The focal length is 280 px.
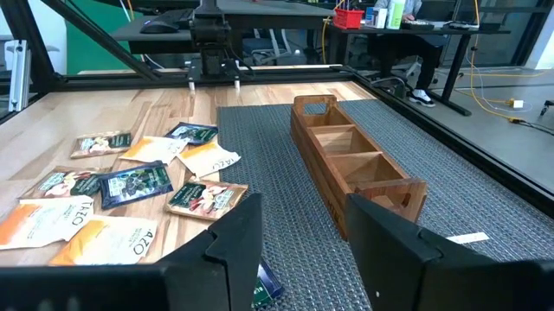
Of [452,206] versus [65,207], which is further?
[452,206]

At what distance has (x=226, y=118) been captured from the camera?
520 millimetres

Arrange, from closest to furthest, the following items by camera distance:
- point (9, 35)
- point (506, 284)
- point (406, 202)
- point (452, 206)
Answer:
point (506, 284)
point (406, 202)
point (452, 206)
point (9, 35)

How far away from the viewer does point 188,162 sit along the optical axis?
15.22 inches

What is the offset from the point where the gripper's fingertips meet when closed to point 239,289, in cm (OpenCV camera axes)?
(-2.1, 1.5, -4.0)

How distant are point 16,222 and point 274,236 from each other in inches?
10.32

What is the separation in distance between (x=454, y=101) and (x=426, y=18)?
3.401ft

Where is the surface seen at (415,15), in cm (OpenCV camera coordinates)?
(117.6, -122.9, 242.1)

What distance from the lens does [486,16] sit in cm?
373.3

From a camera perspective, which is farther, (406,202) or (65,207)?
(65,207)

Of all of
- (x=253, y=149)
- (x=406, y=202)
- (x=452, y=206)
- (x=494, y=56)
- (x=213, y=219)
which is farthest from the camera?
(x=494, y=56)

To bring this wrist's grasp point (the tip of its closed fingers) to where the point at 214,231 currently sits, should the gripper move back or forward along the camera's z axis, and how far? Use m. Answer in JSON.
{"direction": "back", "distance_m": 0.037}

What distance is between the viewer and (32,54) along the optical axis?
57.2cm

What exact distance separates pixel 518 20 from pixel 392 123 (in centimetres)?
479.4

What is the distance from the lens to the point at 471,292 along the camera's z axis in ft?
0.15

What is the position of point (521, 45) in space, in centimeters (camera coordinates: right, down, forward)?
(338.6, -157.1, 390.4)

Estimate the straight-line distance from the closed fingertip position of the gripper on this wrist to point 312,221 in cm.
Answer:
19.8

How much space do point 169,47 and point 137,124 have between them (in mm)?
563

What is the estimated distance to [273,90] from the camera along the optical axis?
0.67 m

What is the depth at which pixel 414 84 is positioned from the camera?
10.523 feet

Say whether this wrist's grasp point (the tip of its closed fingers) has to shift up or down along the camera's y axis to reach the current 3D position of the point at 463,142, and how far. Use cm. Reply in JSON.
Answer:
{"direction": "up", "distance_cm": 4.1}

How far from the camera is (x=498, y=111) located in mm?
2831

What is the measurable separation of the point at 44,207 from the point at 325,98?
39.0 cm

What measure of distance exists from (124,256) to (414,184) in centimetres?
26.9

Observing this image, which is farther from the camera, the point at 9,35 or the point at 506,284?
the point at 9,35

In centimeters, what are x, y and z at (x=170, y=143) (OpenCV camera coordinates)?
(-17.0, -2.0, 43.1)

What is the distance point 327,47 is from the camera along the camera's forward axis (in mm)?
2917
